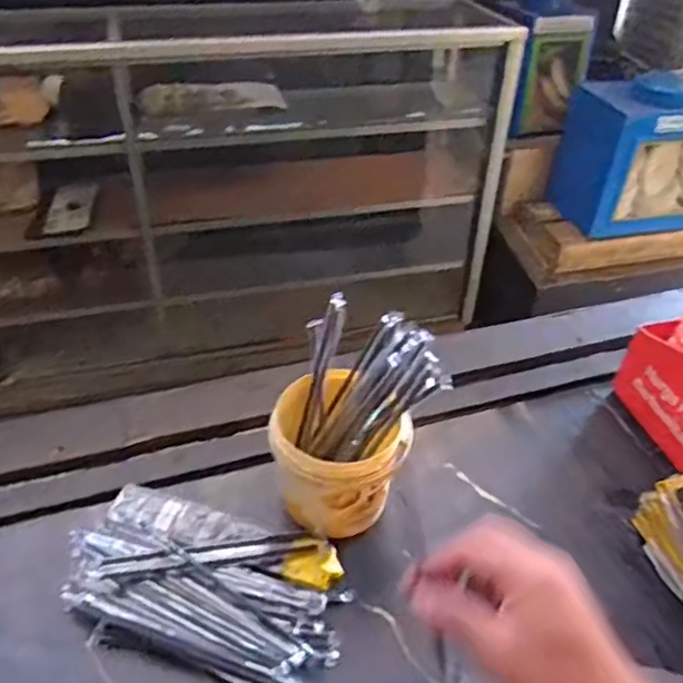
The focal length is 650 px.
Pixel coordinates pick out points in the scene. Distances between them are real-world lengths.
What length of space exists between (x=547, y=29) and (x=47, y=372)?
178.3cm

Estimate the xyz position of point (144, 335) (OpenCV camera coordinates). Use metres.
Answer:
(-0.561, -0.017, 1.840)

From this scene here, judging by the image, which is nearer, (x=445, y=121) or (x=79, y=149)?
(x=79, y=149)

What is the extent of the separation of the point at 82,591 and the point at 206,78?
1588 mm

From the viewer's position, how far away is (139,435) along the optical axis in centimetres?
71.0

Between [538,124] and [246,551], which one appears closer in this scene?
[246,551]

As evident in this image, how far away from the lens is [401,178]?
2.23 m

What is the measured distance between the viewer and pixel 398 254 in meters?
2.35

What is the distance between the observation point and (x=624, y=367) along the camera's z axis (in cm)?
80.4

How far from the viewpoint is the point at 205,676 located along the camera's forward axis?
1.772 feet

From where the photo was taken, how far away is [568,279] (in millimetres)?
1890

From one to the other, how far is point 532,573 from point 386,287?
1671mm

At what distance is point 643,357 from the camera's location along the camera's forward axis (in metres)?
0.76

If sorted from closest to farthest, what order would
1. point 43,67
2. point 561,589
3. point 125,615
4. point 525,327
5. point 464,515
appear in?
point 561,589
point 125,615
point 464,515
point 525,327
point 43,67

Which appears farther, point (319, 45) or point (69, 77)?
point (319, 45)

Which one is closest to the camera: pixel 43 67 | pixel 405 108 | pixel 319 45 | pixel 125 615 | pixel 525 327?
pixel 125 615

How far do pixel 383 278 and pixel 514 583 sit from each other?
167.3cm

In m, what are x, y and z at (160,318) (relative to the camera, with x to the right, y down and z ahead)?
(-0.506, -0.064, 1.811)

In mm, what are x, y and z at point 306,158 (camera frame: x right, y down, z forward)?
(-118, -617, 2183)

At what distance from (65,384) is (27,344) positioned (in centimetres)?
15.4

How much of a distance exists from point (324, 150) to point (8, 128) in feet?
3.17

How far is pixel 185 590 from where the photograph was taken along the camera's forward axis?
0.58 meters

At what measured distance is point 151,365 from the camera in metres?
1.88
